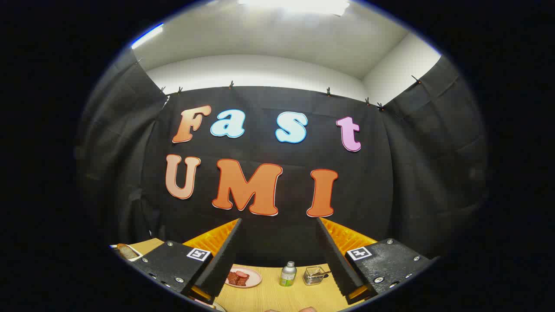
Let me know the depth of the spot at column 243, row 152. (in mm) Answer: 754 mm
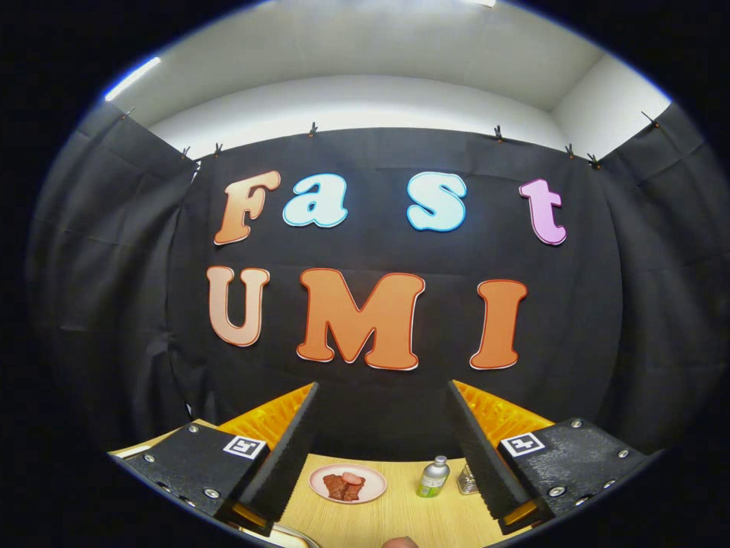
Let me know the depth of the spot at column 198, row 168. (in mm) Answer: 1036 mm
